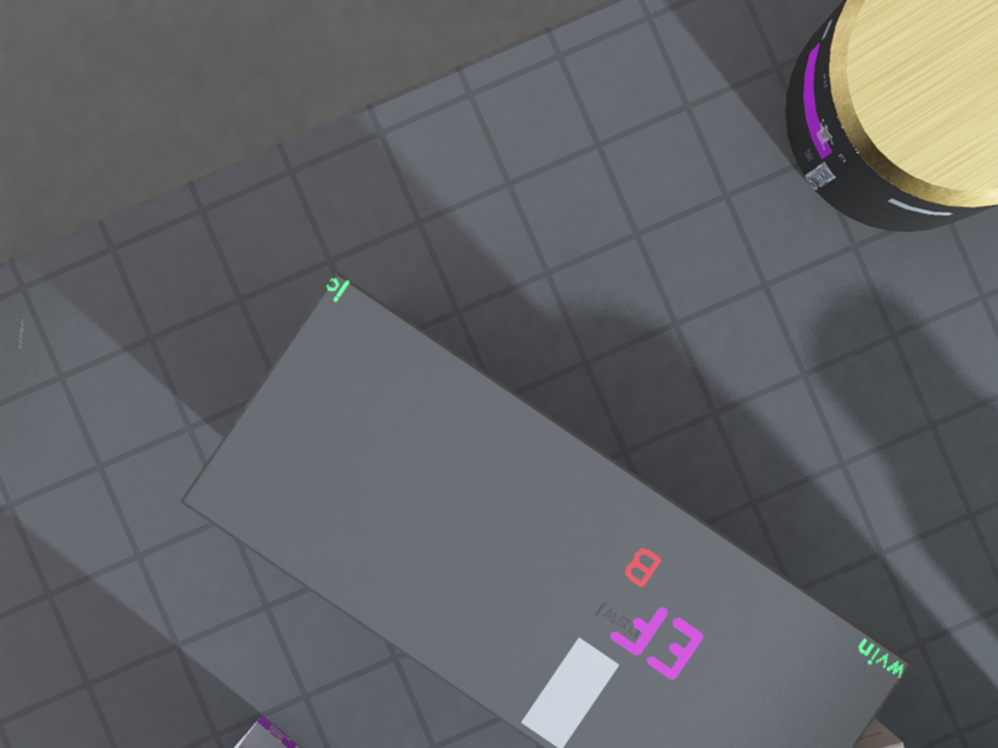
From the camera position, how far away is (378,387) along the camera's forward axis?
56.4 centimetres

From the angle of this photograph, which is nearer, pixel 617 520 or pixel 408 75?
pixel 617 520

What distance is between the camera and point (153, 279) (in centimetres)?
76.4

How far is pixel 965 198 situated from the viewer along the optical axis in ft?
2.15

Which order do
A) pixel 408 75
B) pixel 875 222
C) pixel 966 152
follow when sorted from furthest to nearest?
pixel 408 75, pixel 875 222, pixel 966 152

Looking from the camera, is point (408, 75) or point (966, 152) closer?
point (966, 152)

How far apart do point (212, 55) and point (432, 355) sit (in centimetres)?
92.7

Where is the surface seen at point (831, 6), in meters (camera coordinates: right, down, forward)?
(0.103, -0.114, 0.765)

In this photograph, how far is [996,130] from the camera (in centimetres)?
65.5

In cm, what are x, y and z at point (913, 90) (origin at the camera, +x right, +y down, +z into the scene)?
(11.0, -7.5, 65.5)

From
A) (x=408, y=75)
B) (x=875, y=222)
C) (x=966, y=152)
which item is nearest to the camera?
(x=966, y=152)

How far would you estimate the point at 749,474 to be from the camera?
76.4cm

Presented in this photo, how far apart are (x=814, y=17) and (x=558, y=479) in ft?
0.84

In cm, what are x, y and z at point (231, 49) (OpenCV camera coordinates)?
(-15.8, -19.2, 145.9)

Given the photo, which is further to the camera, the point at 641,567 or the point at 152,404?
the point at 152,404

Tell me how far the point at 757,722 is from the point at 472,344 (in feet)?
0.76

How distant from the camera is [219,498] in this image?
1.848 feet

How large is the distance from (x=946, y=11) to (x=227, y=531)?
0.24m

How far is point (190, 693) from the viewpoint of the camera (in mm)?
763

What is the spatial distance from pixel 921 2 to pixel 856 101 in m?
0.03

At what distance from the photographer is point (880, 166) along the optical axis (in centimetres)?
65.7

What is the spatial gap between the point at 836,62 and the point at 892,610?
0.19m

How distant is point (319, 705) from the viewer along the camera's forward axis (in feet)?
2.50
